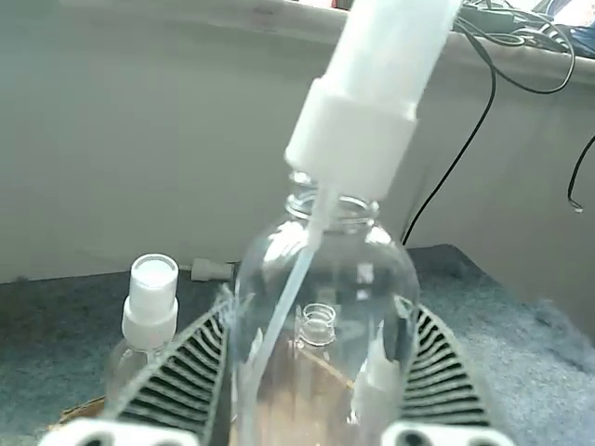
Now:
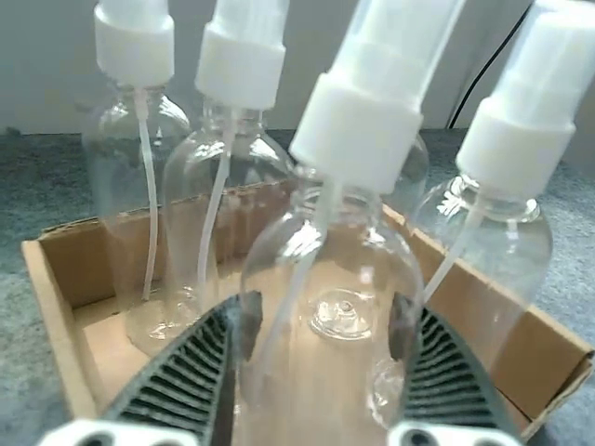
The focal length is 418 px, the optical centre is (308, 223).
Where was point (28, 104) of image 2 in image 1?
[37, 257]
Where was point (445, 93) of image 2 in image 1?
[394, 222]
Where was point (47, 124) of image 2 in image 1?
[52, 271]
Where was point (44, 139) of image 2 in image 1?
[49, 288]
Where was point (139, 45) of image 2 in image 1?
[149, 319]
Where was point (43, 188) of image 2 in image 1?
[50, 342]
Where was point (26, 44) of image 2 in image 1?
[40, 212]
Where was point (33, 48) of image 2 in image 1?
[45, 215]
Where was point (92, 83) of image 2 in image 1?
[94, 237]
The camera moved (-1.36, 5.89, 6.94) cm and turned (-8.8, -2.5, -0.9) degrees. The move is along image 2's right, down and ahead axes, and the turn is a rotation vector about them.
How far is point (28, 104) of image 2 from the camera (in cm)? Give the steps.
In image 1: (37, 257)
Lens distortion: small
With the camera's turn undone = (37, 257) rotated by (8.8, 2.5, 0.9) degrees = (62, 189)
Shift in y = 189 − 104 = 85 px
Pixels from centre = 189 − 223 = -34 px
Depth = (focal length × move down − pixels from centre × move ahead) ÷ shift = (418 × 5.89 − (-34) × 6.94) ÷ 85 = (2462.02 − (-235.96)) ÷ 85 = 2697.98 ÷ 85 = 31.7 cm
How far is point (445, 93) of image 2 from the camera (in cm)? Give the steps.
In image 1: (394, 222)
Lens distortion: small
With the camera's turn undone = (394, 222) rotated by (8.8, 2.5, 0.9) degrees = (415, 158)
Shift in y = 158 − 93 = 65 px
Pixels from centre = 158 − 223 = -65 px
Depth = (focal length × move down − pixels from centre × move ahead) ÷ shift = (418 × 5.89 − (-65) × 6.94) ÷ 65 = (2462.02 − (-451.1)) ÷ 65 = 2913.12 ÷ 65 = 44.8 cm
